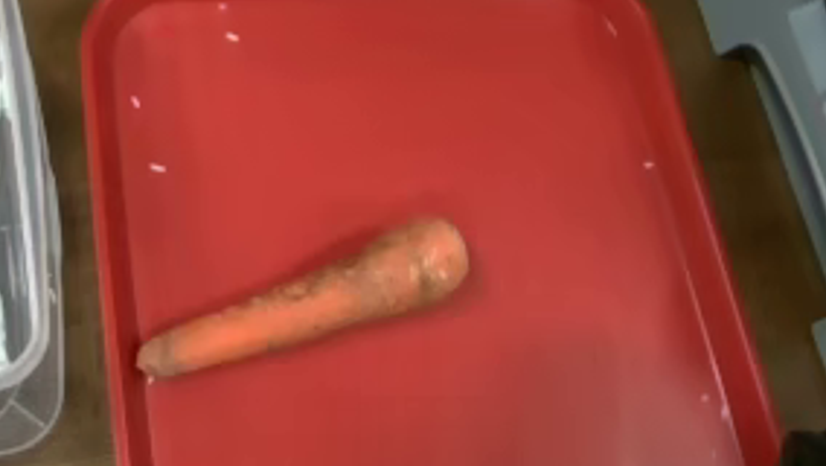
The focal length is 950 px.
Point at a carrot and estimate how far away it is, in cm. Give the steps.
Location: (408, 272)
Endpoints: (171, 375), (463, 244)
Apparent size = √((463 − 171)² + (375 − 244)²) = 320 px
True size ≈ 13.4 cm
Distance = focal length × true size ÷ apparent size = 950 × 13.4 ÷ 320 = 39.8 cm
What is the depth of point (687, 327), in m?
0.460
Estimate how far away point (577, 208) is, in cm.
47.0
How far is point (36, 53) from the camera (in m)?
0.435
